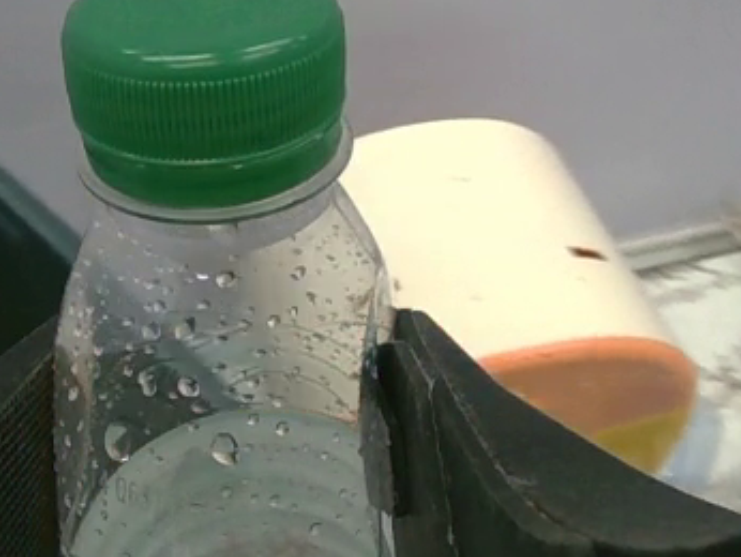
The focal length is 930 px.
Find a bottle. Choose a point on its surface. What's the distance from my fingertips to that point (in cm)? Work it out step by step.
Where the fingertips would meet: pixel (235, 331), depth: about 14.9 cm
Bottle: pixel (223, 322), depth: about 11.0 cm
Forward = object depth - fingertip depth = 11.0 - 14.9 = -3.9 cm
Right of the fingertips: about 0.1 cm
Down from the fingertips: about -0.6 cm
Straight-line distance = sqrt(forward^2 + right^2 + down^2) = sqrt((-3.9)^2 + 0.1^2 + (-0.6)^2) = 3.9 cm
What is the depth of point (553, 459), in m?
0.087
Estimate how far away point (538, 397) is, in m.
0.448
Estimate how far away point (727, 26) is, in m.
0.642
